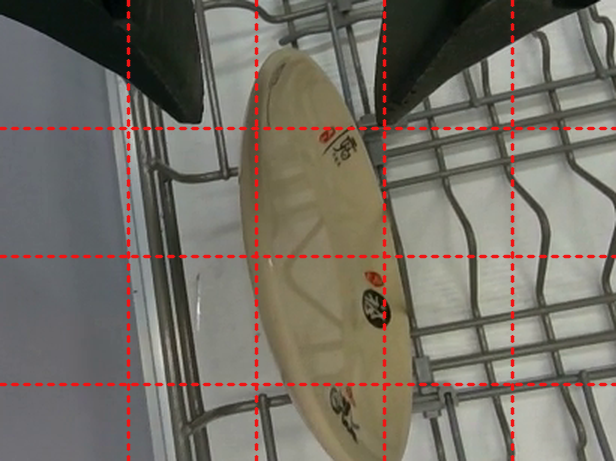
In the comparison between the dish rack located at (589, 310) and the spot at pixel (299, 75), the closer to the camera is the spot at pixel (299, 75).
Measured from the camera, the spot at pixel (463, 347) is 27 centimeters away.
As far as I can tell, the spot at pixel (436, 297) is 28 centimeters from the camera.
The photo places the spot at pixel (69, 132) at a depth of 30 centimeters.
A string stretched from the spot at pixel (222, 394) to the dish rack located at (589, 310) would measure 17 centimeters.
